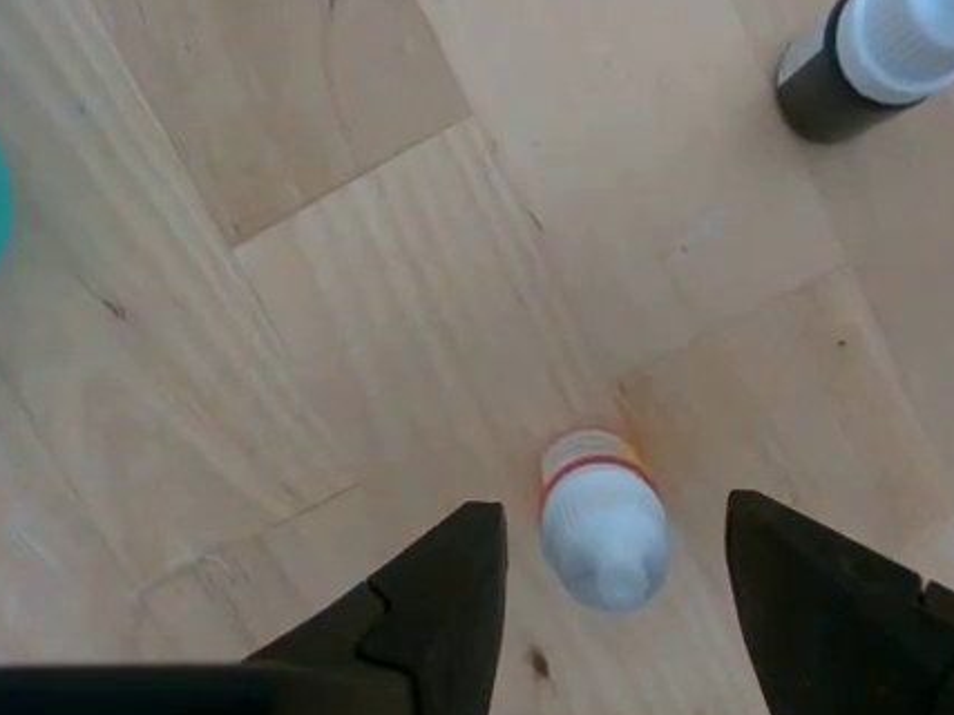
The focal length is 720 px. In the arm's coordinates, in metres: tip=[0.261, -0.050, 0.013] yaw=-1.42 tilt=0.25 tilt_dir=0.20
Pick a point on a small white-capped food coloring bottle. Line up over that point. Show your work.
Small white-capped food coloring bottle: at (599, 521)
Going straight down, the gripper lands at: (618, 518)
Gap right in the image: about -0.004 m
Gap up in the image: about 0.004 m
Image right, in the arm's axes = (cos(yaw), sin(yaw)) = (cos(-1.42), sin(-1.42)) = (0.150, -0.989)
Image up, in the arm's axes = (-sin(yaw), cos(yaw)) = (0.989, 0.150)
Move = gap right * image right + gap up * image up = -0.004 * (0.150, -0.989) + 0.004 * (0.989, 0.150) = (0.003, 0.005) m
New position = tip + move = (0.261, -0.050) + (0.003, 0.005) = (0.264, -0.045) m
Length of the move = sqrt(0.003^2 + 0.005^2) = 0.006 m
Lined up before moving (within 0.02 m)? 0.006 < 0.02, so yes
